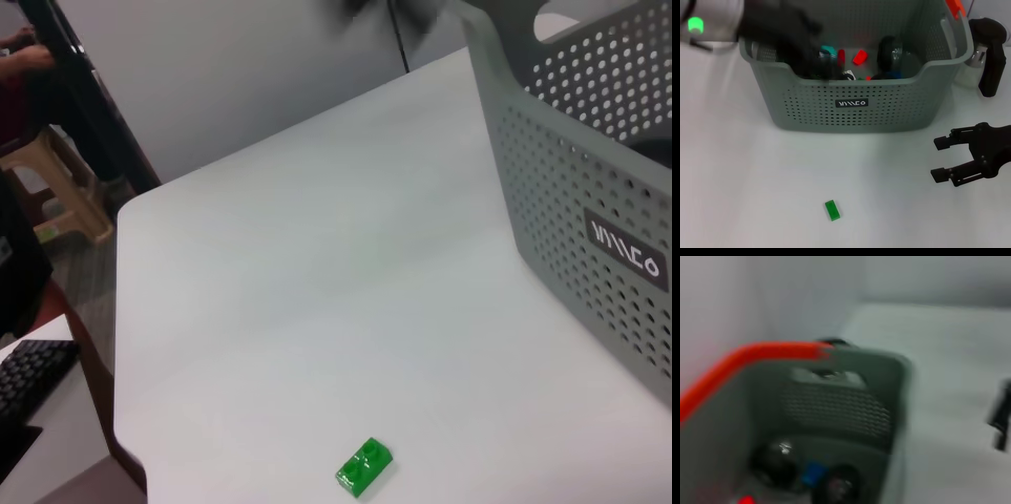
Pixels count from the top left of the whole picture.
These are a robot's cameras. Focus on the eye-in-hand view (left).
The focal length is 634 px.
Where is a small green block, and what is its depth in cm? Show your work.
Position in the image: (362, 464)
Opposite edges: (353, 456), (375, 477)
Apparent span = sqrt((375 - 353)^2 + (477 - 456)^2) = 30 px
Actual span ≈ 1.7 cm
Distance = focal length * actual span / apparent span = 634 * 1.7 / 30 = 35.9 cm
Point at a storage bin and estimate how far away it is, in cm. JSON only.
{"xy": [588, 200], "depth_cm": 31.2}
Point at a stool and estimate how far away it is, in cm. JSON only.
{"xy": [63, 188], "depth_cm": 221.7}
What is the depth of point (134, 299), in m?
0.601
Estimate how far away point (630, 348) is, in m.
0.343
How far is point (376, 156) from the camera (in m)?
0.657
